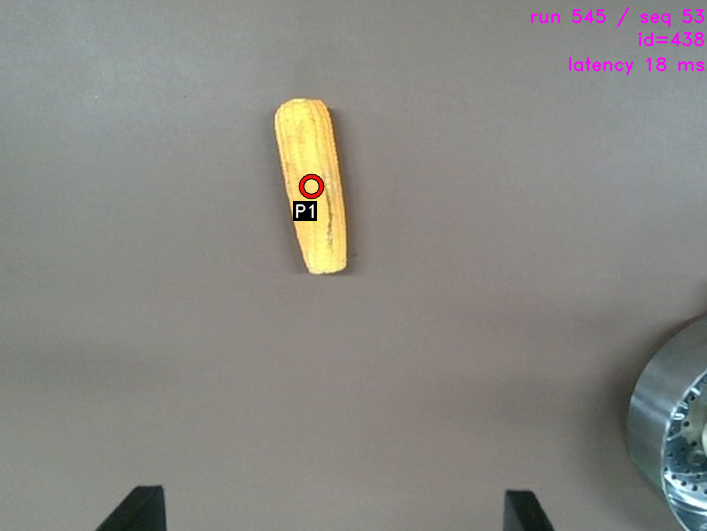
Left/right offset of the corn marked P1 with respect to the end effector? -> left 4.4 cm
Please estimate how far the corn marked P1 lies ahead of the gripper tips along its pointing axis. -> 35.2 cm
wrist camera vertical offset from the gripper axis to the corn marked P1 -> up 11.3 cm
